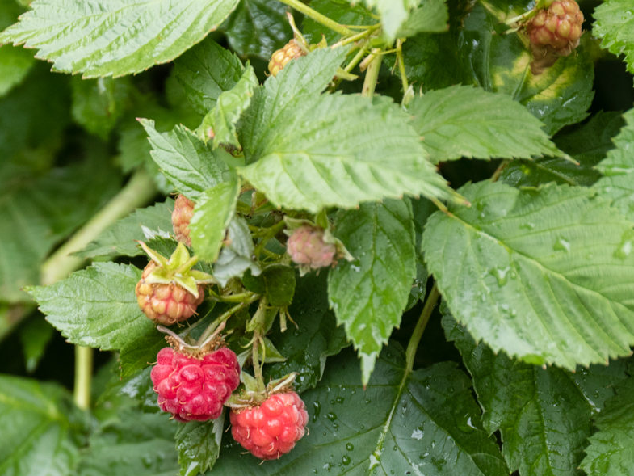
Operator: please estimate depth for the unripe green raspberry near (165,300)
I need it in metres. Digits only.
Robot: 0.151
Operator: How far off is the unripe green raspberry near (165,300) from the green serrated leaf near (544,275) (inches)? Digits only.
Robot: 2.9
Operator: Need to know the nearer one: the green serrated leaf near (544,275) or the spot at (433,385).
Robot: green serrated leaf near (544,275)
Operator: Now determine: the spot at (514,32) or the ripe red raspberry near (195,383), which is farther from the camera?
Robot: spot at (514,32)
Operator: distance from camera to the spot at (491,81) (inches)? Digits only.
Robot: 7.1
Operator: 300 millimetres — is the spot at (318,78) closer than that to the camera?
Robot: Yes.
